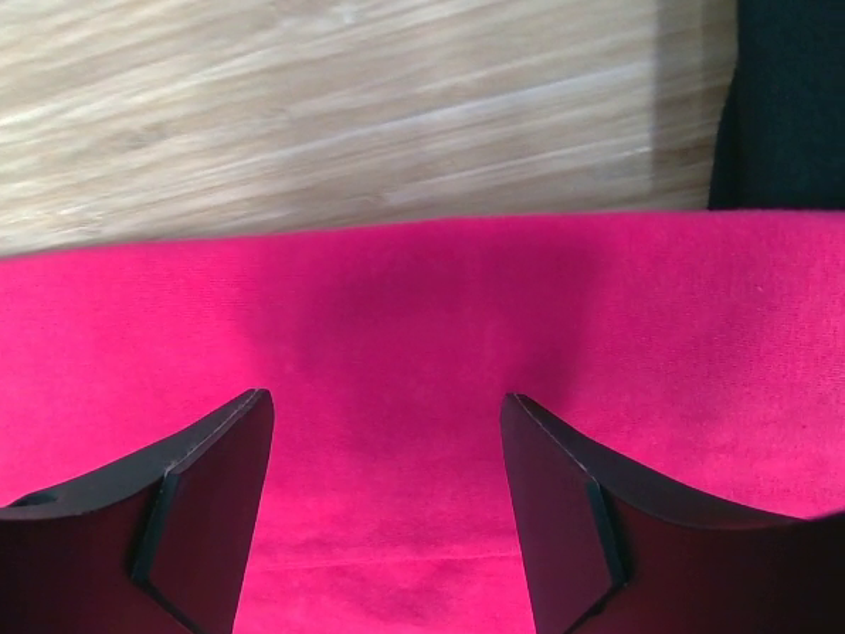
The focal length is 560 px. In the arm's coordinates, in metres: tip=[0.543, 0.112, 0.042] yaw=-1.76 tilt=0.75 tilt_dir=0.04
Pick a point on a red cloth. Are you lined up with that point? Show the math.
Red cloth: pixel (682, 336)
Where the gripper would land if lowered vertically: (395, 392)
Gap right in the image ≈ 0.075 m
Gap up in the image ≈ 0.022 m
Image right, in the arm's axes = (cos(yaw), sin(yaw)) = (cos(-1.76), sin(-1.76)) = (-0.188, -0.982)
Image up, in the arm's axes = (-sin(yaw), cos(yaw)) = (0.982, -0.188)
Move = gap right × image right + gap up × image up = 0.075 × (-0.188, -0.982) + 0.022 × (0.982, -0.188) = (0.008, -0.078) m
Goal = tip + move = (0.543, 0.112) + (0.008, -0.078) = (0.551, 0.034) m
Length of the move = √(0.008² + (-0.078)²) = 0.078 m
Lined up (within 0.02 m)? 0.078 ≥ 0.02, so no
